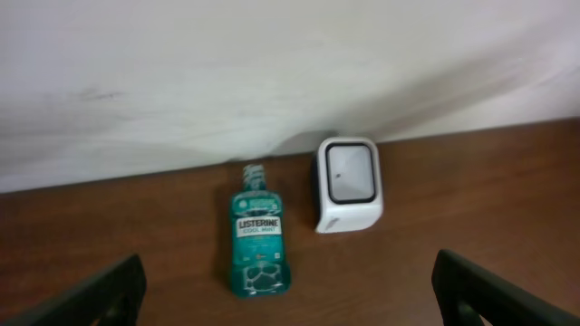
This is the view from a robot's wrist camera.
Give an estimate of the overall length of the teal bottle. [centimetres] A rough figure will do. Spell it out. Eighteen centimetres
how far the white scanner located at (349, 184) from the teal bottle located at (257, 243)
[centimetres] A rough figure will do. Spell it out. Fifteen centimetres
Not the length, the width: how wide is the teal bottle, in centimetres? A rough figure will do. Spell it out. Seven centimetres
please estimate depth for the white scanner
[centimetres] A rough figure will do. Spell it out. Forty-one centimetres
